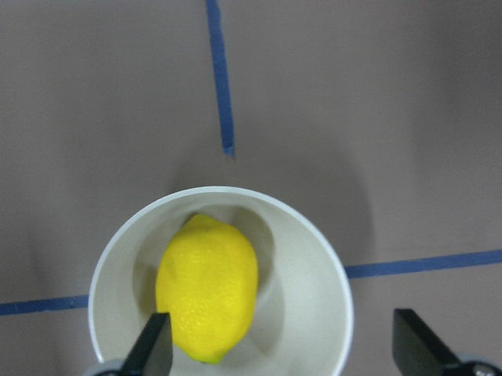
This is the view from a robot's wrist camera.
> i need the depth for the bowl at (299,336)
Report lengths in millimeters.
248
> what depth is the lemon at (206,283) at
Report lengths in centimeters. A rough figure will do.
22
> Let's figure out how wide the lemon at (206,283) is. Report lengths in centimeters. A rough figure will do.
6
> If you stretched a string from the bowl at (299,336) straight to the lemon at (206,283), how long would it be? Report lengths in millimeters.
79
